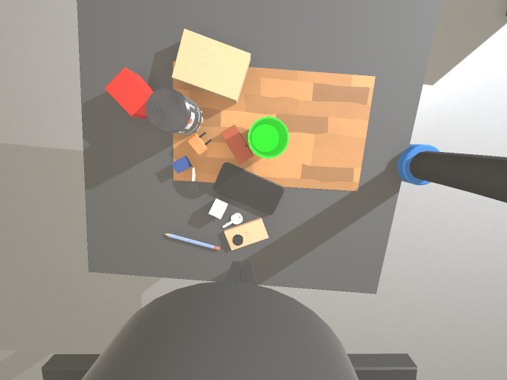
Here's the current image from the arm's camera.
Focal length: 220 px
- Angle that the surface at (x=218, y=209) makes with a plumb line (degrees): 90
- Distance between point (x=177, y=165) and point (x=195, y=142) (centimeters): 6.4
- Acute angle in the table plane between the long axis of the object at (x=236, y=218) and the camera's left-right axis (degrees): 31
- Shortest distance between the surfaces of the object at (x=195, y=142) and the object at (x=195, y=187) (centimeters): 3.3
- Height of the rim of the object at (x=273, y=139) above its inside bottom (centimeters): 8.3
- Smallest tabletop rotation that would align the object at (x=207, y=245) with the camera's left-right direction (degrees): 17
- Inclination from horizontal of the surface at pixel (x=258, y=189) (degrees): 0
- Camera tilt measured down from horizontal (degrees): 77
